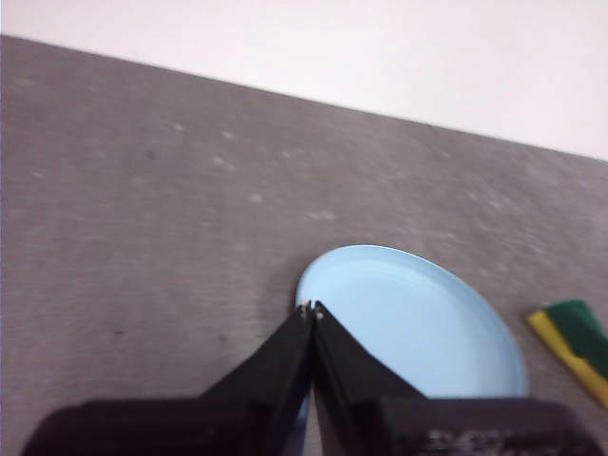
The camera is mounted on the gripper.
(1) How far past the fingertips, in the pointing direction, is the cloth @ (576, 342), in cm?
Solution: 24.3 cm
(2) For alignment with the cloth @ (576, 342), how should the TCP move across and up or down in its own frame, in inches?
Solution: 10.2 in to the right, then 7.1 in down
